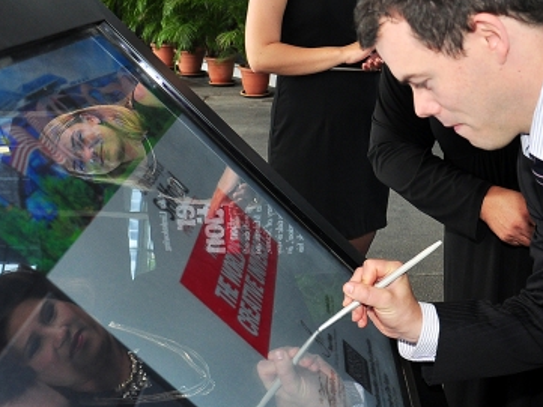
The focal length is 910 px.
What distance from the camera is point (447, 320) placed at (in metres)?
1.46

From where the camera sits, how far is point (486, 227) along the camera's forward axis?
6.35ft

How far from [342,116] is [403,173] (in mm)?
789

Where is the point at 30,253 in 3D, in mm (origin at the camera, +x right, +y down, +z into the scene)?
(-200, 41, 791)

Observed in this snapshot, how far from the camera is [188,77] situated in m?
12.3

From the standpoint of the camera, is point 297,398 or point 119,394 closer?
point 119,394

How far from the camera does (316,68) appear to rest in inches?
108

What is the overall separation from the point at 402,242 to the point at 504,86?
3947 mm

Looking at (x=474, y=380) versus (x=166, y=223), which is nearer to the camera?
(x=166, y=223)

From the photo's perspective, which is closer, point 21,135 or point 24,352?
point 24,352

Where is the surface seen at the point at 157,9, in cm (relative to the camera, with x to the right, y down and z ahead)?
(-149, -255, 1218)

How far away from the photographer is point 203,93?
35.2 feet

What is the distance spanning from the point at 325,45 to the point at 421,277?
6.37 ft

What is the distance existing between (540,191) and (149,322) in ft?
2.40

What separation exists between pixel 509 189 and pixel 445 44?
2.67 ft

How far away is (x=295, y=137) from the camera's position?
2.84 metres

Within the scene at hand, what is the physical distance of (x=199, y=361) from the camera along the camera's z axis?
866 mm

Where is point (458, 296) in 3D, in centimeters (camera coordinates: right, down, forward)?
(43, 22, 209)

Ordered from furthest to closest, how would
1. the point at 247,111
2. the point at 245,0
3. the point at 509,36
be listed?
the point at 245,0 → the point at 247,111 → the point at 509,36

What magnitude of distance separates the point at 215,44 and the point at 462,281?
9.53 meters

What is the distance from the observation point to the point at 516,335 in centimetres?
150

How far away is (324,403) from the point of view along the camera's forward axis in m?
1.01

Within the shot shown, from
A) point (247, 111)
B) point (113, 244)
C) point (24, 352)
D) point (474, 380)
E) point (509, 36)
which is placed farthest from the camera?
point (247, 111)
